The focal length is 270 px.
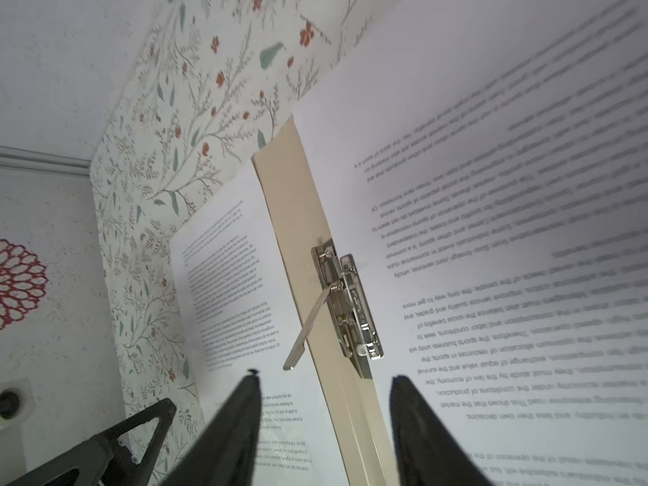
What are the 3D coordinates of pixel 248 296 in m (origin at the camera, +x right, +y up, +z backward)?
(-0.078, -0.051, -0.283)

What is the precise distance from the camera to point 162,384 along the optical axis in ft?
1.40

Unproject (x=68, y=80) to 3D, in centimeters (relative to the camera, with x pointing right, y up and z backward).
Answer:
(-45.2, 26.9, -47.9)

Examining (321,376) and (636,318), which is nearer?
(636,318)

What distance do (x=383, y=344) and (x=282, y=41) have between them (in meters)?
0.25

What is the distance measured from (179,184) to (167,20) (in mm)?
216

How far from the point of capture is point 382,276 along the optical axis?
19.0 centimetres

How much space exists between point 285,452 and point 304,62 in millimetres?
328

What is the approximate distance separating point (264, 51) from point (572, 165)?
25.7cm

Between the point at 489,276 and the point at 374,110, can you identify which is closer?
the point at 489,276

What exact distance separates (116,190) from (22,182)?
0.887 ft

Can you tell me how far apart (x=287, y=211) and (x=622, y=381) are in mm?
223

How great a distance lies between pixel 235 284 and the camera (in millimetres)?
296

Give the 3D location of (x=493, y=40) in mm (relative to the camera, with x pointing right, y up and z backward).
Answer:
(91, 102, -143)

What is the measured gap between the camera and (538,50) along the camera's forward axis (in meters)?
0.13

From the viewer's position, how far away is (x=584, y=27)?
12.1cm

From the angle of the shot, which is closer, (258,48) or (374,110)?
(374,110)

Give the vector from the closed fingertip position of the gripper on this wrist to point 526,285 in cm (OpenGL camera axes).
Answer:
(10.5, 2.8, -4.5)

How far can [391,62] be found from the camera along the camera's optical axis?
7.01 inches

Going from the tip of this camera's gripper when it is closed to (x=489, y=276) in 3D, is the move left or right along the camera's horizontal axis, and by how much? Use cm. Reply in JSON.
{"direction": "right", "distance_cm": 9.2}

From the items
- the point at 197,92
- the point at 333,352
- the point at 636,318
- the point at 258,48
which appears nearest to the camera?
the point at 636,318

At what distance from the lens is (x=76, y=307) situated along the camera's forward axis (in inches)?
23.24

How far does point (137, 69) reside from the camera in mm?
439

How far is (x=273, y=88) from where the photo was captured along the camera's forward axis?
25.1cm

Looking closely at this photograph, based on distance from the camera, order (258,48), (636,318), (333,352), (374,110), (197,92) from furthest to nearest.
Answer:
1. (197,92)
2. (258,48)
3. (333,352)
4. (374,110)
5. (636,318)

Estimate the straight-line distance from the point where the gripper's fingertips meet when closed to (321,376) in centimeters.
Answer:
14.4

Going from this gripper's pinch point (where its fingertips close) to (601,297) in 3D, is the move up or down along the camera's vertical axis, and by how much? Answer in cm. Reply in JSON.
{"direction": "up", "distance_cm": 2.5}
